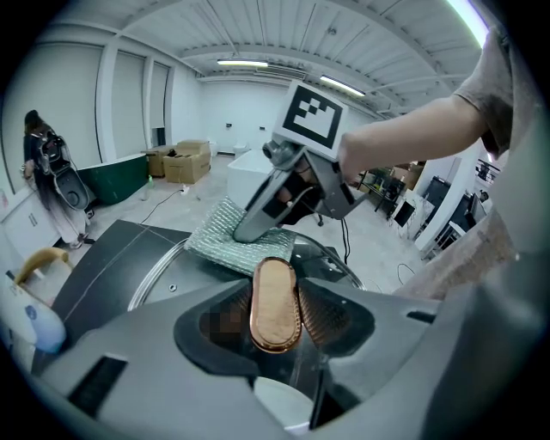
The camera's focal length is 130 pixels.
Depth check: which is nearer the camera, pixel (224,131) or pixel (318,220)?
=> Pixel (318,220) is the nearer one.
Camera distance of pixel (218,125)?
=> About 3.69 m.
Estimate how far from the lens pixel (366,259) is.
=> Somewhere near 1.32 m.
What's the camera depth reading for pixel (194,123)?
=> Estimated at 3.30 m.
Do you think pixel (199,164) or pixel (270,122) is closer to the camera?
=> The closer one is pixel (199,164).
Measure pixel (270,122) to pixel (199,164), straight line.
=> roughly 2.99 m
